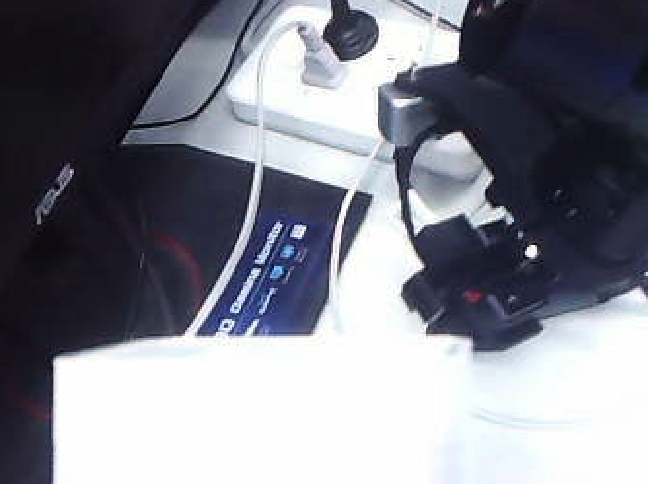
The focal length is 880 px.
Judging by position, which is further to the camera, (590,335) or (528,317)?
(590,335)

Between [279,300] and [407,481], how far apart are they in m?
0.414

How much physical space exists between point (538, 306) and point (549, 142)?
0.067 m

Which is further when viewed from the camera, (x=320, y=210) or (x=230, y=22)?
(x=230, y=22)

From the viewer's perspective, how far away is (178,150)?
590 millimetres

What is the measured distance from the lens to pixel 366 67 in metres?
0.555

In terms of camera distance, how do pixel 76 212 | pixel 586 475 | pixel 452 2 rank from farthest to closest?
pixel 452 2, pixel 76 212, pixel 586 475

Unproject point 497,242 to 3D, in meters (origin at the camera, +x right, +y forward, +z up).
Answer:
(0.071, 0.361, 0.000)

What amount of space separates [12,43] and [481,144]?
0.637 ft

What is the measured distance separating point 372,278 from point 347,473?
16.21 inches

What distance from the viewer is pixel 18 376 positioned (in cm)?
51.0

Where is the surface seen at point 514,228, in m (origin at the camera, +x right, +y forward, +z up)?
(0.079, 0.363, 0.006)

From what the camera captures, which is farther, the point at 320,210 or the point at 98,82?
the point at 320,210

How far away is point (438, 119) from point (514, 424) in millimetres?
149

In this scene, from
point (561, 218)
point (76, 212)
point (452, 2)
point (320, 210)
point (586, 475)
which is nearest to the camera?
point (561, 218)

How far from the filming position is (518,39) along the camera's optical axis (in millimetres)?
259

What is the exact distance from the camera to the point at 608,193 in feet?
1.059

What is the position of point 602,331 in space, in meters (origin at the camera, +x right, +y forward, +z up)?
(0.137, 0.434, -0.044)

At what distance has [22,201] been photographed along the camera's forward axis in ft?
1.247

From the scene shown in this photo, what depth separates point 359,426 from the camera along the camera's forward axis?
8.2cm

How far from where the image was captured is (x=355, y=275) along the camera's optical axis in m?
0.498

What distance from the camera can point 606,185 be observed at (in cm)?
32.3

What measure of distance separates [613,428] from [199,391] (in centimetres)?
35.9
